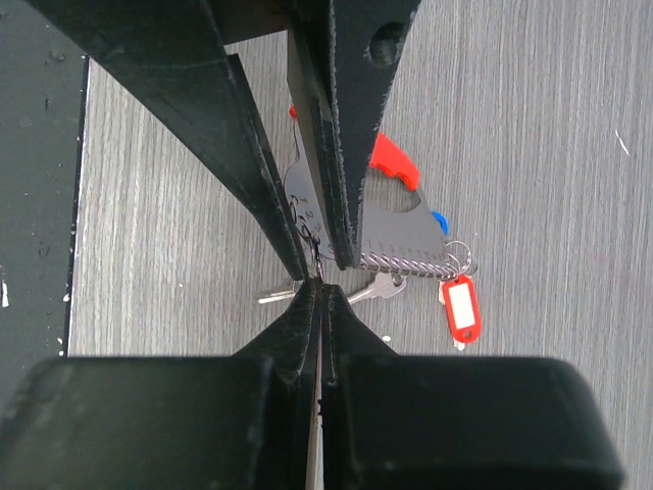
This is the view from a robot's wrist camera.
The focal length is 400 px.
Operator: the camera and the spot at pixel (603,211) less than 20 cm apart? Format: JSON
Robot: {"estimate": false}
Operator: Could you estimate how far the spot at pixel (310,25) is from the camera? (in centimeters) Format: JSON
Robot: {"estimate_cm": 7.4}
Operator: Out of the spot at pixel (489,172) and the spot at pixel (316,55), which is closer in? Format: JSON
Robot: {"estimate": "spot at pixel (316,55)"}
